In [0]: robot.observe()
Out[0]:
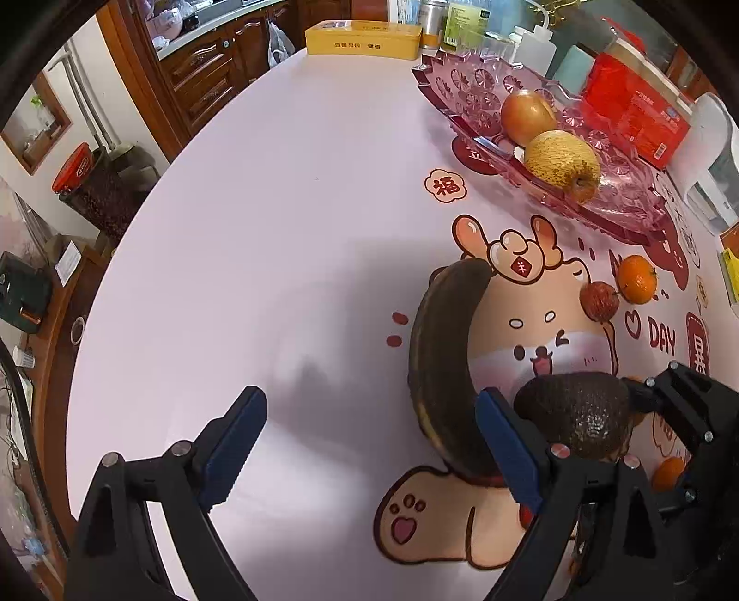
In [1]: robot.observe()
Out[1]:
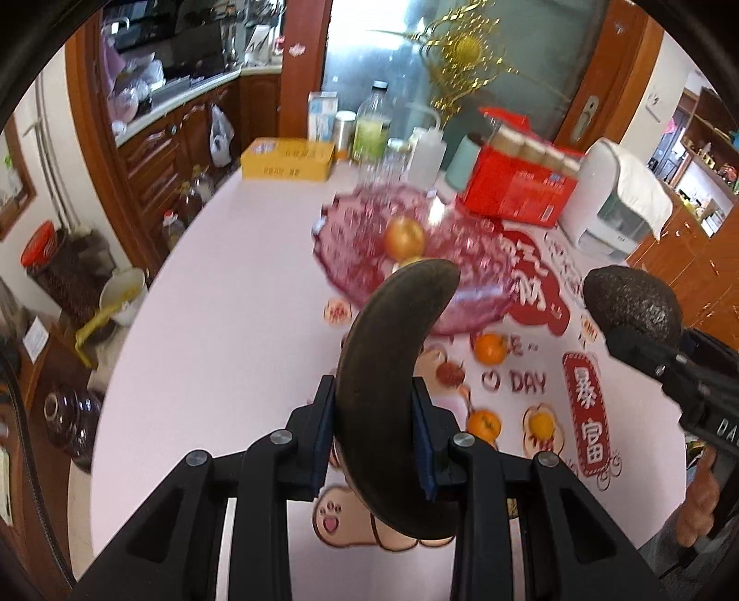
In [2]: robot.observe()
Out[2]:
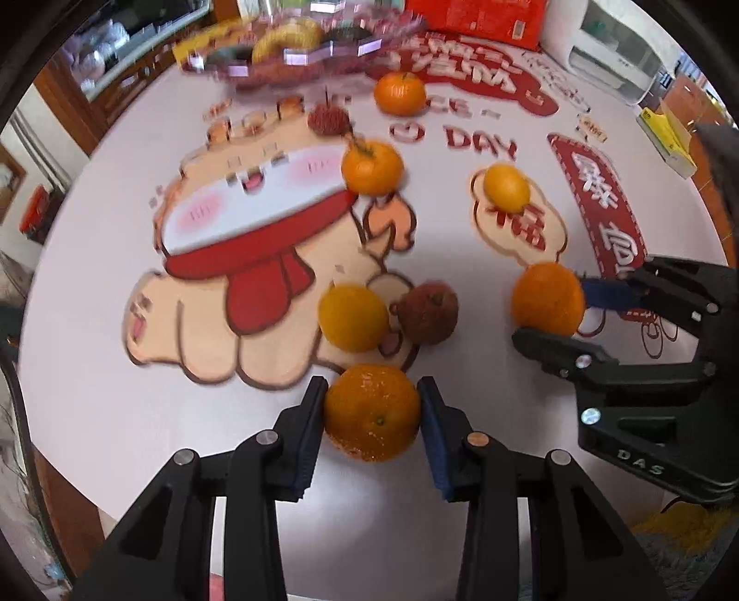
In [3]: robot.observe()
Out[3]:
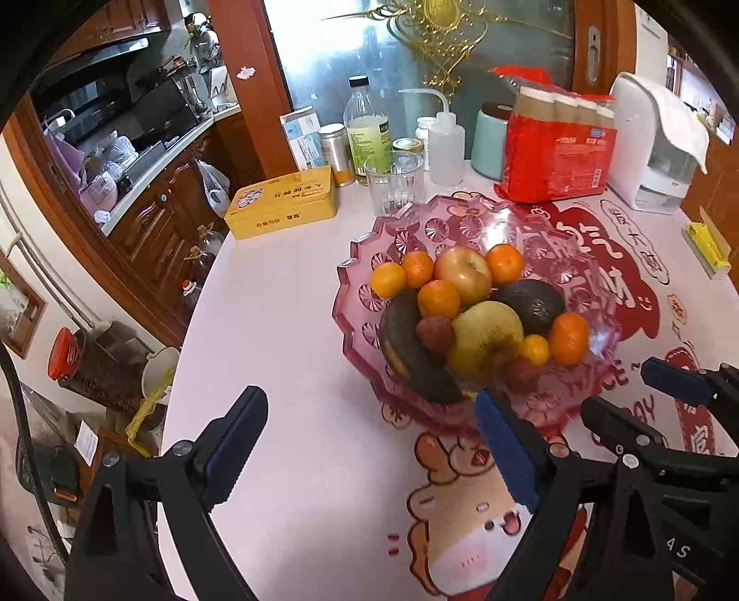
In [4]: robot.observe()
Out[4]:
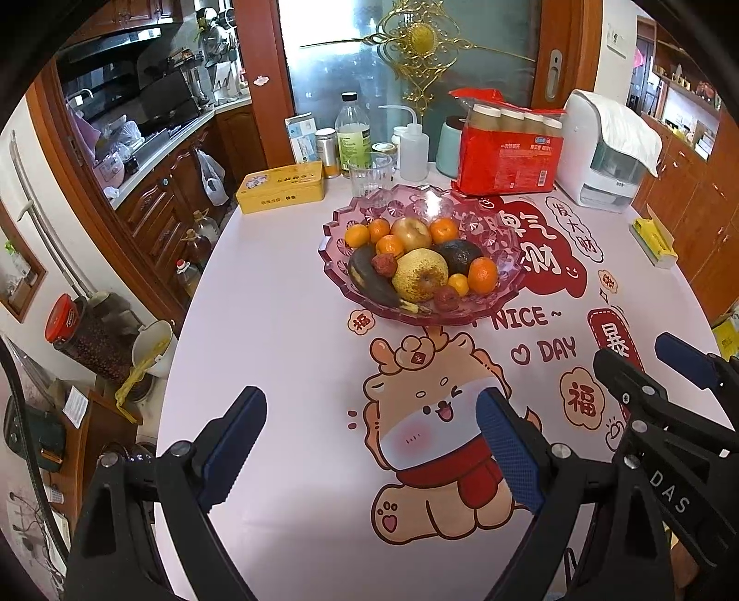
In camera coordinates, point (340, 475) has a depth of 0.263 meters.
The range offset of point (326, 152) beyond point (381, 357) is 0.208 meters.
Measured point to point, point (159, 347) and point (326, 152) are 1.141 meters apart.
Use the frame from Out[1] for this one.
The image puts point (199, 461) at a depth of 0.063 meters.
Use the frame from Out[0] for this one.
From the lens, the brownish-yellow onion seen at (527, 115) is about 0.187 meters away.
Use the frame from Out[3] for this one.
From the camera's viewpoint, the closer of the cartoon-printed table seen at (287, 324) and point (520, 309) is point (520, 309).
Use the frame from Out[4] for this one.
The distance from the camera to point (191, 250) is 1.290 meters.
